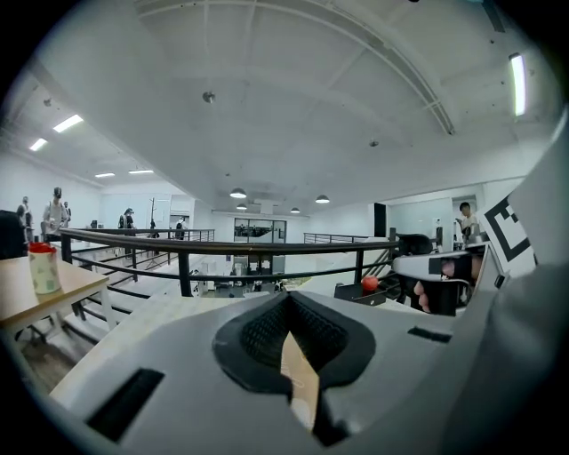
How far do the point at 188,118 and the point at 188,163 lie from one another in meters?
1.17

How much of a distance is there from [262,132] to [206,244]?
10.734 ft

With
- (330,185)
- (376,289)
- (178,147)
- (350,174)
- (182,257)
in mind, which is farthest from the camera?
(330,185)

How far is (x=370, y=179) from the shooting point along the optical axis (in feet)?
13.35

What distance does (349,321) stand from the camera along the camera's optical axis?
6.1 centimetres

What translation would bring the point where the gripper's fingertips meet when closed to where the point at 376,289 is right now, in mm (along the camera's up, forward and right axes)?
(-276, 473, 462)

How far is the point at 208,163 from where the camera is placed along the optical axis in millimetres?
3682

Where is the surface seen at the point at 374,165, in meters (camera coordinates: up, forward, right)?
(1.998, 3.773, 2.945)

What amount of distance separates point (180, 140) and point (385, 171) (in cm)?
559.4

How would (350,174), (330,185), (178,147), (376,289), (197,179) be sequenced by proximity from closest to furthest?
(376,289), (178,147), (197,179), (350,174), (330,185)

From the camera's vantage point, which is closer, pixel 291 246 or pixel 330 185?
pixel 291 246

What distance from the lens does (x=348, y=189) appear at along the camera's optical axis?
4984 mm

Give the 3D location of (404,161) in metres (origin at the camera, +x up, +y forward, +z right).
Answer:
(1.867, 2.902, 3.434)

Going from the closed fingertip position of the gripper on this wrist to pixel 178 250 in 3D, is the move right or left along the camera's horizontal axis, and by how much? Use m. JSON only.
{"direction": "left", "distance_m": 0.674}

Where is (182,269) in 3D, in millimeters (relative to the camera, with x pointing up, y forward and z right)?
(-282, 715, -659)

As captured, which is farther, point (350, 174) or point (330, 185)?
point (330, 185)

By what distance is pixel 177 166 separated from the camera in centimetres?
249.8

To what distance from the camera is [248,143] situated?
3250 millimetres

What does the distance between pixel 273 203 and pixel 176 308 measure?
6.65 metres

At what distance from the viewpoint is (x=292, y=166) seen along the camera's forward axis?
4.37 metres

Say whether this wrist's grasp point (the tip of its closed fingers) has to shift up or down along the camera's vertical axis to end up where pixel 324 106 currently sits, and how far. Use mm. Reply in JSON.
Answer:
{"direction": "up", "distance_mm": 2529}

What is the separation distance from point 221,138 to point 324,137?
2.64m

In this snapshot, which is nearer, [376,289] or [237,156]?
[376,289]

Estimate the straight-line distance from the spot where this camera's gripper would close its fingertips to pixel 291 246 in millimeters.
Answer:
827

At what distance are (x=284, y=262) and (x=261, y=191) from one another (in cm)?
439.4

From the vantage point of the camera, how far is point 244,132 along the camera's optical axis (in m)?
2.88

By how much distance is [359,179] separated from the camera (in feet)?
14.58
